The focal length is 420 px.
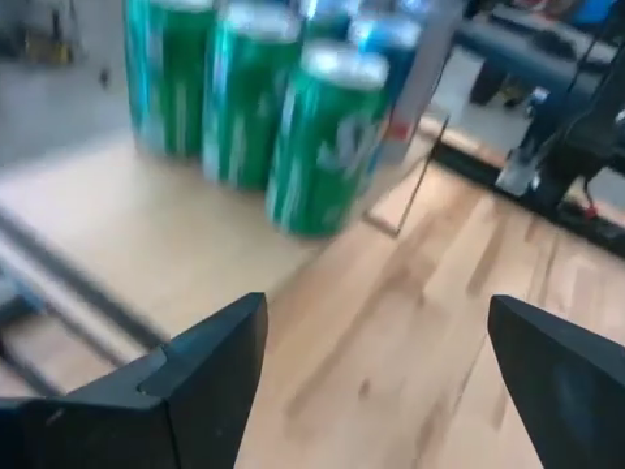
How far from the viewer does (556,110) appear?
0.898 metres

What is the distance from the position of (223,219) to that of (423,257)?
1.065ft

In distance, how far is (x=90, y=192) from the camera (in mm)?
313

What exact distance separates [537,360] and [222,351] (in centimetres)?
6.1

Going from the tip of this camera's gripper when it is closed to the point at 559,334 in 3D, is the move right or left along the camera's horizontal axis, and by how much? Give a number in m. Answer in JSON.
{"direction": "right", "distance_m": 0.030}

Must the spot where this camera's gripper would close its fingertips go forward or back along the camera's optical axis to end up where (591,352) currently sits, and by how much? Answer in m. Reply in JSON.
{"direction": "back", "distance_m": 0.039}

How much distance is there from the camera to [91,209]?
0.987ft

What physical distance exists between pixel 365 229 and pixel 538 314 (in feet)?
1.618

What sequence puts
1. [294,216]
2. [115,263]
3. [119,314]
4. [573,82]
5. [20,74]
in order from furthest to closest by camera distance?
1. [20,74]
2. [573,82]
3. [294,216]
4. [115,263]
5. [119,314]

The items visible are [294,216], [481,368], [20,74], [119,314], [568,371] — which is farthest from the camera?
[20,74]

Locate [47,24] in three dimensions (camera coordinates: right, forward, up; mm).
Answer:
(-1671, 2775, 1331)

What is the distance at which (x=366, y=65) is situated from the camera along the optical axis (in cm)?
26.8

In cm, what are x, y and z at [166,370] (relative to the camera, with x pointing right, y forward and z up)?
(-2.3, 6.7, -2.1)

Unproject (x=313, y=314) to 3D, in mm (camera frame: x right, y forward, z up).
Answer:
(1, 454, -86)

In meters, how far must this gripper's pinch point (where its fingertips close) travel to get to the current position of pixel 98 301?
0.197

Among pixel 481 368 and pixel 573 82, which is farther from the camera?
pixel 573 82

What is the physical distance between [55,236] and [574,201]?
758 millimetres

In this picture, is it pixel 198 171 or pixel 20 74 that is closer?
pixel 198 171

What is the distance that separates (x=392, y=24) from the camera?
34.4 cm

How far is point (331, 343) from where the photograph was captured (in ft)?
1.410

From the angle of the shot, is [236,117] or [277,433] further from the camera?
[277,433]

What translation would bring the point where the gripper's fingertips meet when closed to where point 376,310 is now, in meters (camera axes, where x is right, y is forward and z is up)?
(0.056, 0.365, -0.066)

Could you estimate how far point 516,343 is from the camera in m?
0.089

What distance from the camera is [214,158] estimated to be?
12.56 inches

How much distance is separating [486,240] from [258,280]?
0.443m

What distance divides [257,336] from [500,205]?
690mm

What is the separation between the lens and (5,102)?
2.137 m
